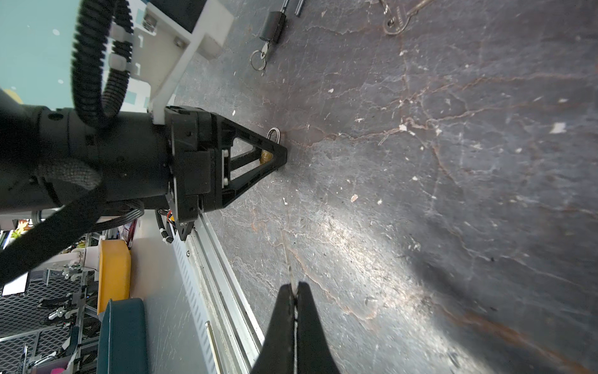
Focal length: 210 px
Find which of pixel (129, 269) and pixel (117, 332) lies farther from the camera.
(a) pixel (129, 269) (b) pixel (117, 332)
a
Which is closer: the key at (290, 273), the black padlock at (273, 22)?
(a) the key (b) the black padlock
a
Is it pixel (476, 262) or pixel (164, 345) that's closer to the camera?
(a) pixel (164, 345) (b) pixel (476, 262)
b
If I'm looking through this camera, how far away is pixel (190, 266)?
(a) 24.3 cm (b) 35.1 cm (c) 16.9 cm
b
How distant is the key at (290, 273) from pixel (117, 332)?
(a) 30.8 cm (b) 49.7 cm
b
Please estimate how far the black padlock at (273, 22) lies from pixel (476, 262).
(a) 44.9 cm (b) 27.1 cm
b
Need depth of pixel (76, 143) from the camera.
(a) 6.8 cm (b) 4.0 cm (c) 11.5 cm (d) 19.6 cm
c
